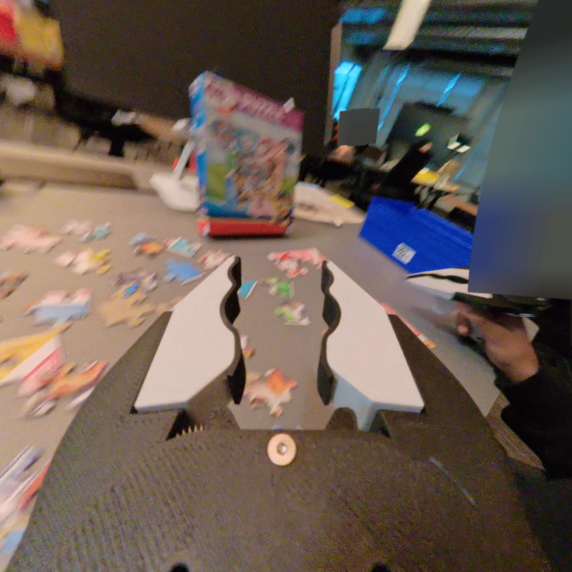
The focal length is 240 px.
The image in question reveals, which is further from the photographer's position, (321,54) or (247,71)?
(321,54)

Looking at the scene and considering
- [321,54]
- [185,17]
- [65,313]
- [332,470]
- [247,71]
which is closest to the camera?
[332,470]

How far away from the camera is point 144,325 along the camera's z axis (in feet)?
0.78

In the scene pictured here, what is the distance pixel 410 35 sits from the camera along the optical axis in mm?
1967

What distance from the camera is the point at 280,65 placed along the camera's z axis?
436 mm

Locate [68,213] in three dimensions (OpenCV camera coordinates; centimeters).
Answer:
(-30.5, -10.2, 33.8)

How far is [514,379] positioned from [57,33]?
1.94m

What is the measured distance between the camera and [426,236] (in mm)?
507

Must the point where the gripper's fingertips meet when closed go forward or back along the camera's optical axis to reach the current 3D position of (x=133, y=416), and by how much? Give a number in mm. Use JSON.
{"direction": "back", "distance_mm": 93}

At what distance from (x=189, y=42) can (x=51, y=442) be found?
1.617 feet

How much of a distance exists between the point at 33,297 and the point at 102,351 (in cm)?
9.2

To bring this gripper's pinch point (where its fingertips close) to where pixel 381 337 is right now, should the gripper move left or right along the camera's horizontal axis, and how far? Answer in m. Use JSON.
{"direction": "right", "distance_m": 0.033}

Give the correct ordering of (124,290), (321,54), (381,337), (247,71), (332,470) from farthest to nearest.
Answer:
1. (321,54)
2. (247,71)
3. (124,290)
4. (381,337)
5. (332,470)

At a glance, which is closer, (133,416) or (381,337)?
(133,416)

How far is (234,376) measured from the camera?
7.1cm

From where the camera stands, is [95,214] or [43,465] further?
[95,214]

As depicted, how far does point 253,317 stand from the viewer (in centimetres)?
29.1

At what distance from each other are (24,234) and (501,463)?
0.43m

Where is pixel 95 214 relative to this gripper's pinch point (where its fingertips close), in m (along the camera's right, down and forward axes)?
(-0.281, -0.090, 0.201)

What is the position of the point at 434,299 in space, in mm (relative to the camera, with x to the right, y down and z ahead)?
(226, 20, 365)

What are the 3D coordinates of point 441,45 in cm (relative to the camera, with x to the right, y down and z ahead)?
(285.6, -442.3, 441.2)

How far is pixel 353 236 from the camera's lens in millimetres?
632

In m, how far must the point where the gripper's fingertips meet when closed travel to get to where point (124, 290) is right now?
0.21

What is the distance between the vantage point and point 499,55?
4493 mm

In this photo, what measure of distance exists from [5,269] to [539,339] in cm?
237.1

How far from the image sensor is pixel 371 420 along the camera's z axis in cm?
6.5

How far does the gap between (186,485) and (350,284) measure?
90mm
